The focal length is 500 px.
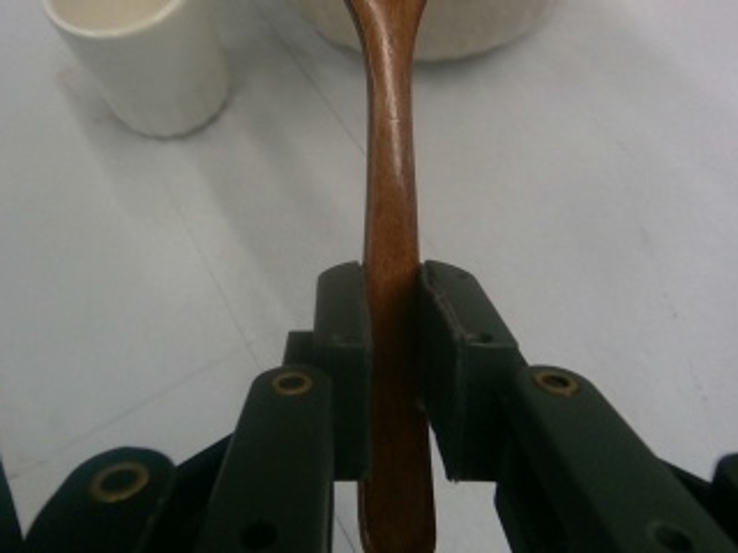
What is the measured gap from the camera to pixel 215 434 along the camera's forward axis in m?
0.198

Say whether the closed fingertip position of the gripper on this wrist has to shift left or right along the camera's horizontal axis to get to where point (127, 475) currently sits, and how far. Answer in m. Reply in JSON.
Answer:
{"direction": "left", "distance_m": 0.032}

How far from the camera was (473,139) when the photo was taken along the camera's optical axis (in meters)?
0.248

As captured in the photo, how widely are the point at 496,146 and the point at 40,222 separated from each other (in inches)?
8.81

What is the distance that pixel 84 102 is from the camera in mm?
258

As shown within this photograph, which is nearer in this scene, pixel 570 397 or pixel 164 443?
pixel 570 397

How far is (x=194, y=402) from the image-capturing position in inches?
7.98

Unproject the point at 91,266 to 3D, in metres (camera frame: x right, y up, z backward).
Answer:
(-0.128, 0.005, -0.224)

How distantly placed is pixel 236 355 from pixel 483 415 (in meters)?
0.152

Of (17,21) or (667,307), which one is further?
(17,21)

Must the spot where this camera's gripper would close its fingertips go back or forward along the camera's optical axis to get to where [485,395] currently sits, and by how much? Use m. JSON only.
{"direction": "back", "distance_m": 0.036}

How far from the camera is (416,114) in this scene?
25.3 cm

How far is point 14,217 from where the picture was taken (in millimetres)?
234

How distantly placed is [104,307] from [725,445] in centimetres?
26.2

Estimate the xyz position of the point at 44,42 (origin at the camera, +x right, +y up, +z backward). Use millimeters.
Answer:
(-184, 133, -274)

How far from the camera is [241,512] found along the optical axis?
0.050 metres

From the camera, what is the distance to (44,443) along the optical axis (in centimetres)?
19.7

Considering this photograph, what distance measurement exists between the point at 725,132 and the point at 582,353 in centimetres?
13.9

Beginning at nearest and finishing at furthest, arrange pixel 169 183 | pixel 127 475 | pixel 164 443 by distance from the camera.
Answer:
pixel 127 475
pixel 164 443
pixel 169 183

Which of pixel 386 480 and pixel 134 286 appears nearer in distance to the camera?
pixel 386 480

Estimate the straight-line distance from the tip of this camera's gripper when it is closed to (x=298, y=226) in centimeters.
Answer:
12.8

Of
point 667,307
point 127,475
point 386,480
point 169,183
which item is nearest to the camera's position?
point 127,475

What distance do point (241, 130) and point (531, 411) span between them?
0.728 feet

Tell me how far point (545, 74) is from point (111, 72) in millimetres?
208

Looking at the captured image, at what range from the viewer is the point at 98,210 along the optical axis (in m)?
0.235

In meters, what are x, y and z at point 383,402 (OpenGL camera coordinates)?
(0.003, -0.024, -0.094)

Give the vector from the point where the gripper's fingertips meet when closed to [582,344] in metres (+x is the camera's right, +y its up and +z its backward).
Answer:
(0.085, -0.020, -0.100)
